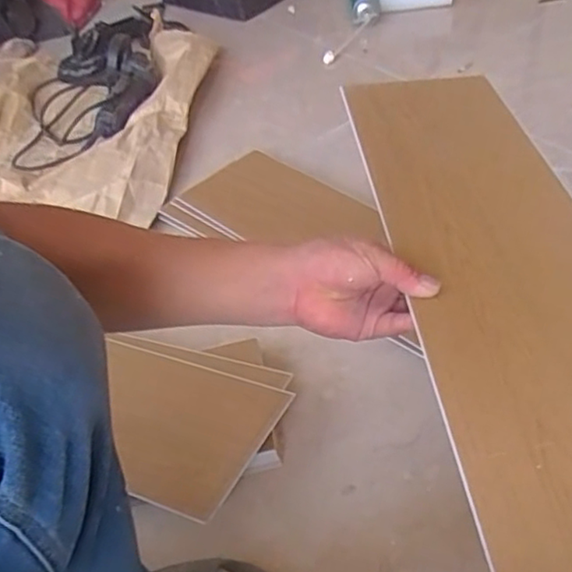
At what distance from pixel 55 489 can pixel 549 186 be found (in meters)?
0.480

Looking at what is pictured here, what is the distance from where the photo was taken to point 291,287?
48.7 centimetres

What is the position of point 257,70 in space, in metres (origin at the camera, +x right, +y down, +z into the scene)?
(-0.054, -0.548, 1.699)

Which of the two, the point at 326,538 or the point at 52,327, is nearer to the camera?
the point at 52,327

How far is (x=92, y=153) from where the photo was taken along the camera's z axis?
1253 millimetres

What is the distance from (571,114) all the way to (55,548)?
1.209m

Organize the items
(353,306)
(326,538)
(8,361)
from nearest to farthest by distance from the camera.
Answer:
(8,361)
(353,306)
(326,538)

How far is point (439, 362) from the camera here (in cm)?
42.3

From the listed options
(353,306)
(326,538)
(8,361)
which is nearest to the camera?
(8,361)

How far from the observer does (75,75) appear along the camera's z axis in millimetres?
1627

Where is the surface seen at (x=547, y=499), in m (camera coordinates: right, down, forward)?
(0.155, 0.126, 0.333)

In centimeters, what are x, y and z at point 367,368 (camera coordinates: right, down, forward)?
(11.2, 11.1, 79.6)

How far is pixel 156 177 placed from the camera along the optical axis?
1.206m

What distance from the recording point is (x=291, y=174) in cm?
114.5

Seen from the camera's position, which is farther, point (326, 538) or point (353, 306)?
point (326, 538)

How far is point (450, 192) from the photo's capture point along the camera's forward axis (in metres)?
0.582

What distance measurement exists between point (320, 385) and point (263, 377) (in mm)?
81

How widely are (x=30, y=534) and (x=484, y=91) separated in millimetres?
647

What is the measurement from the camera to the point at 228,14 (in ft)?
5.944

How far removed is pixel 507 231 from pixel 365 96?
29.2 centimetres

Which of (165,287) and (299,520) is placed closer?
(165,287)

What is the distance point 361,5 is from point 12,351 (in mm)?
1558

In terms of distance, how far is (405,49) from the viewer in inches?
66.27
